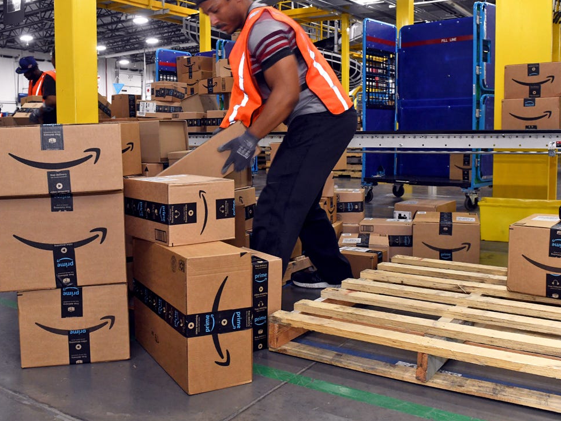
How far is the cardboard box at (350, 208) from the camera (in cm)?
489.5
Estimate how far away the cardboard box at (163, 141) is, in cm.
365.6
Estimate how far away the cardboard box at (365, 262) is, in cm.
379.5
